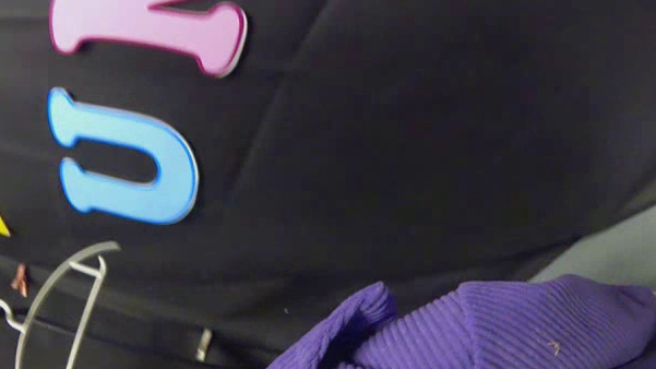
(1) camera to pixel x=260, y=259 distance pls
[mm] Answer in JSON.
Solution: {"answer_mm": 721}
(2) camera to pixel x=385, y=157 distance pls
[mm] Answer in JSON.
Solution: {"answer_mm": 535}
(3) camera to pixel x=68, y=51 distance pls
[mm] Answer in JSON.
Solution: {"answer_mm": 355}
(4) camera to pixel x=154, y=248 distance pls
[mm] Answer in JSON.
Solution: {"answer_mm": 678}
(5) camera to pixel x=246, y=123 distance pls
[mm] Answer in JSON.
Solution: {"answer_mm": 480}
(6) camera to pixel x=203, y=47 distance pls
[mm] Answer in JSON.
Solution: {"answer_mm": 383}
